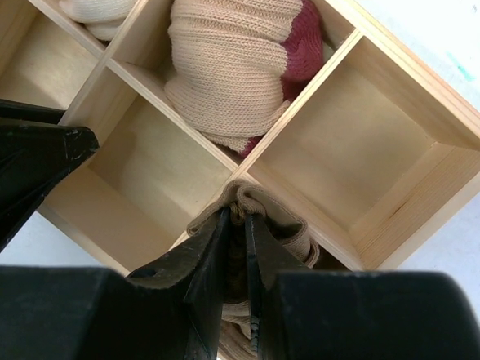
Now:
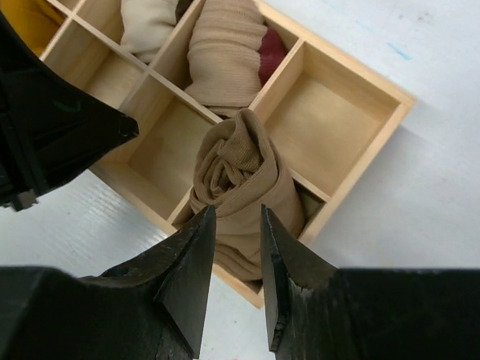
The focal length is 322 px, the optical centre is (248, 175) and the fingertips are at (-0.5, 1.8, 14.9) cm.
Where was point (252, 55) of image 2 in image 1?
[276, 54]
